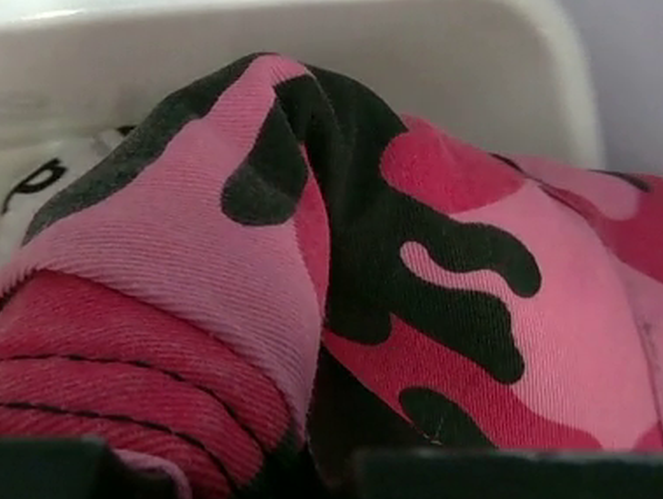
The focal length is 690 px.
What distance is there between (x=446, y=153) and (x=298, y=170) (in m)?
0.051

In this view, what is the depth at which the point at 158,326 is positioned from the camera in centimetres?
7.4

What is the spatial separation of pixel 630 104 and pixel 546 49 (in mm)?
37

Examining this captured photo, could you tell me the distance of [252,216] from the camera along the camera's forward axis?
0.091 metres

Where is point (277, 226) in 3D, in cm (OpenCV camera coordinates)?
(-0.7, -0.3, 9.3)

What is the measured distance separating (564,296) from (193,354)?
91 mm

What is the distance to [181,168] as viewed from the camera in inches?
3.61

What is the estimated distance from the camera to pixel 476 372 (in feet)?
0.403

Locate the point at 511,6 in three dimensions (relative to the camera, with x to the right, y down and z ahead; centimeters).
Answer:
(5.6, -7.6, 21.4)

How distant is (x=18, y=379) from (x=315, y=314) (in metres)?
0.039

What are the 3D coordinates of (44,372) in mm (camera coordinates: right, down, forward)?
(-29, 12, 68)

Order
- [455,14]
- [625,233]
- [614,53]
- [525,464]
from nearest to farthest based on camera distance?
[525,464] → [625,233] → [455,14] → [614,53]

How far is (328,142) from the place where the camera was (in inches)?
4.70

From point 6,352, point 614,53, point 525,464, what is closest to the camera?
point 525,464

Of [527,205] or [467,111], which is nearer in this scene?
[527,205]

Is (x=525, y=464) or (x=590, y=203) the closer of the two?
(x=525, y=464)

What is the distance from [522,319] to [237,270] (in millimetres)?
67

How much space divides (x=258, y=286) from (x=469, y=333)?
5.4 cm

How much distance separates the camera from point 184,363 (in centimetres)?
7.2

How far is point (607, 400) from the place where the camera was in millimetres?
139

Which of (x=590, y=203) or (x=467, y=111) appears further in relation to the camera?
(x=467, y=111)

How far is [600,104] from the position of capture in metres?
0.246

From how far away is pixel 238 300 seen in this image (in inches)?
3.14
